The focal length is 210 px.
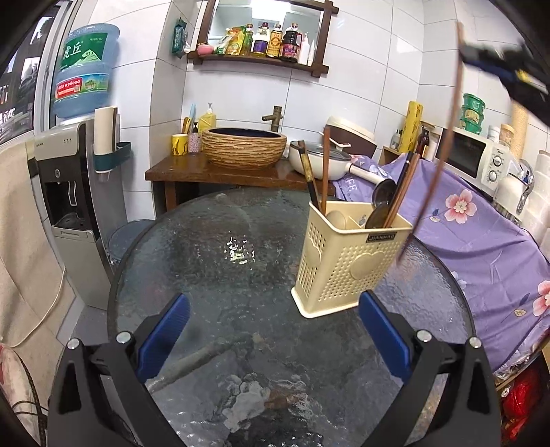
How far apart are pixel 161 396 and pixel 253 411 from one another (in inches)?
4.17

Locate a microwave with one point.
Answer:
(474, 158)

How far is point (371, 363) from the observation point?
0.229 m

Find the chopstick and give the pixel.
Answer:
(440, 175)

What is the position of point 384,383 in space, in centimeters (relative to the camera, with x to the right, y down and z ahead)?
(14.8, 20.4, 19.9)

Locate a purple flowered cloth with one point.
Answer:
(481, 227)

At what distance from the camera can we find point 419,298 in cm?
34.7

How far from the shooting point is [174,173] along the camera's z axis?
74.6cm

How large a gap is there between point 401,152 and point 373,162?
32.0 centimetres

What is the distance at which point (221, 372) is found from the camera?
0.671 ft

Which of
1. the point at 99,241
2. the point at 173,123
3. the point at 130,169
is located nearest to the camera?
the point at 99,241

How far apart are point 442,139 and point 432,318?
3.332 ft

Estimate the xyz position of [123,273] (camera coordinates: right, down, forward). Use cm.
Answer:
(-26.7, 7.3, 29.8)

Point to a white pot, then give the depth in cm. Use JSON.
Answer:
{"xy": [338, 169], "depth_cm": 82.4}

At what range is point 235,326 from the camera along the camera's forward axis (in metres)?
0.266

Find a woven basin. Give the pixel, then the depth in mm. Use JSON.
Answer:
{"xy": [244, 148], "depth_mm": 760}

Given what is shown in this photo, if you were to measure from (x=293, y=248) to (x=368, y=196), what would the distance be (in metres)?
0.566

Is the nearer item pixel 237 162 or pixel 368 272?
pixel 368 272

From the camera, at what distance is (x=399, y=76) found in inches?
36.45

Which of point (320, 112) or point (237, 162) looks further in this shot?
point (320, 112)

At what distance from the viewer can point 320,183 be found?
2.812 ft

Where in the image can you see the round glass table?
[220,275]

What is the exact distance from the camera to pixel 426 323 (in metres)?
0.290
